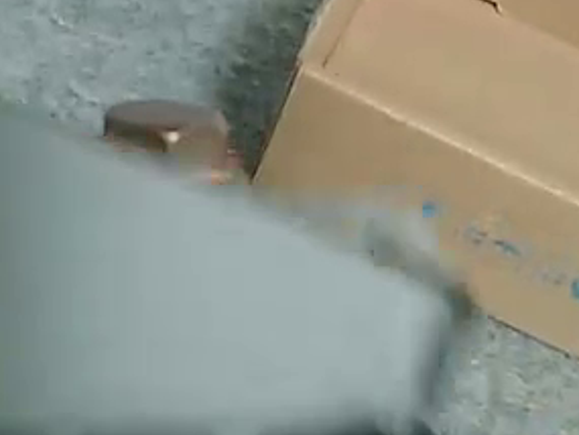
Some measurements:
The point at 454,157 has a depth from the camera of 23.2 cm.
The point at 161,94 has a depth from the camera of 28.1 cm.
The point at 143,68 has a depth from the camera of 28.5 cm.
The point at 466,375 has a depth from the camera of 25.1 cm.
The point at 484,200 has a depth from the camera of 23.8 cm.
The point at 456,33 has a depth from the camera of 34.9 cm.
